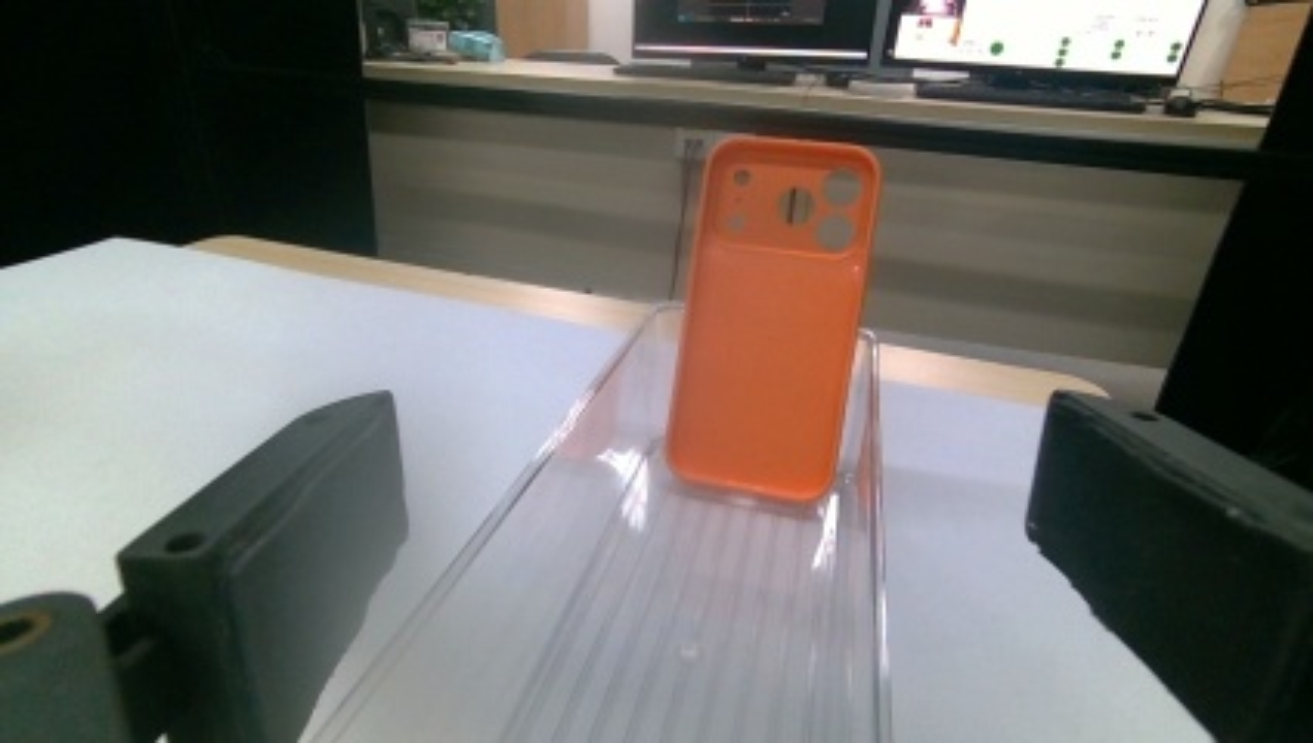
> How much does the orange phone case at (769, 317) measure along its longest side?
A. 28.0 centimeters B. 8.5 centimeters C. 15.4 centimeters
C. 15.4 centimeters
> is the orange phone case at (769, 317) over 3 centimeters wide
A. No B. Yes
B. Yes
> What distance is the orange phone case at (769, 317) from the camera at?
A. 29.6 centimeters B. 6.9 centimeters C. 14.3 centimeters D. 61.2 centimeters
A. 29.6 centimeters
